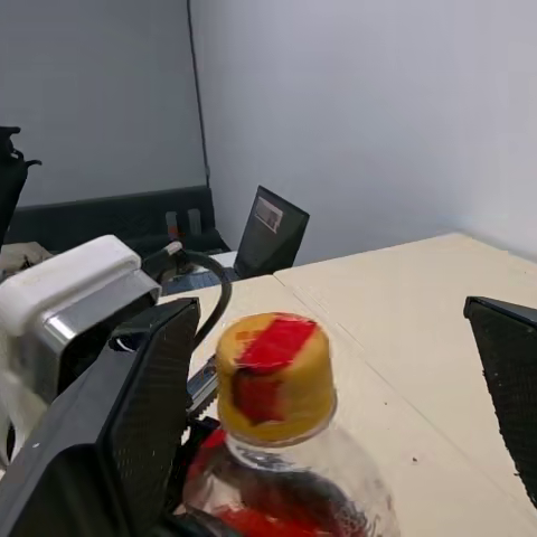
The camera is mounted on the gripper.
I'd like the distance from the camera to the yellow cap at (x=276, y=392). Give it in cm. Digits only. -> 9.3
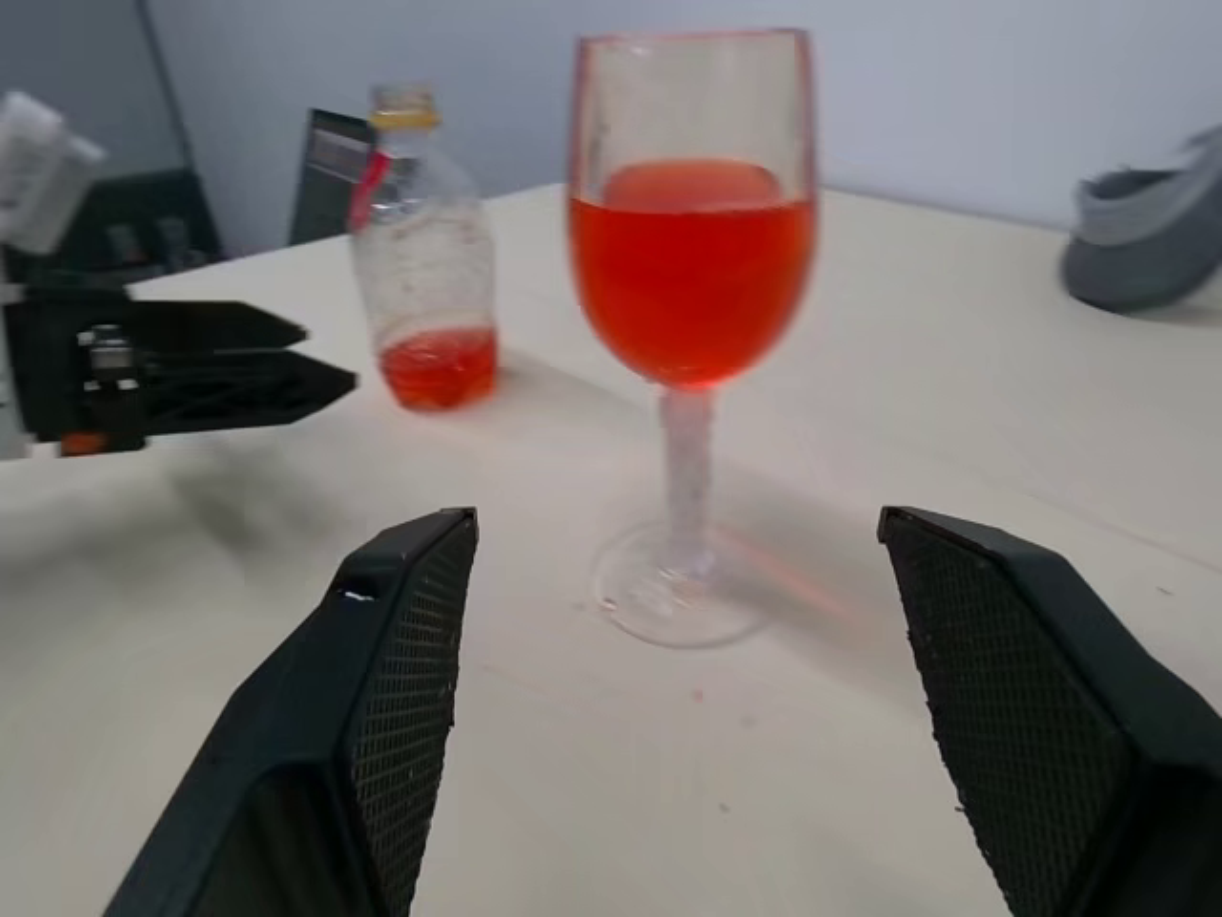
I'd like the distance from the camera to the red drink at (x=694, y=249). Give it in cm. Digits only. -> 18.1
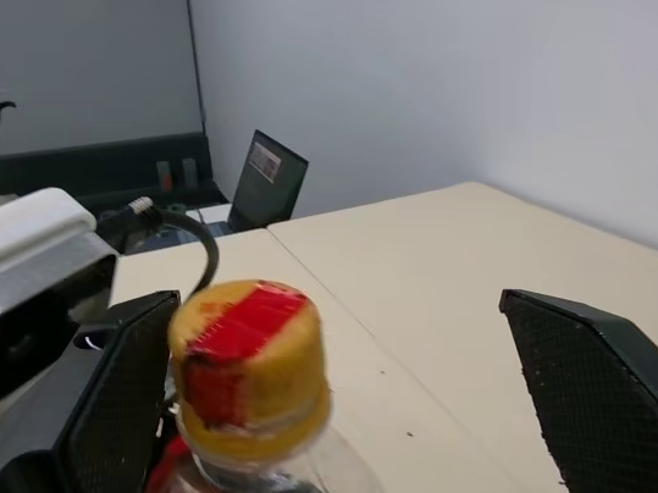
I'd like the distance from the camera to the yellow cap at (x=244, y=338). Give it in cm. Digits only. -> 8.5
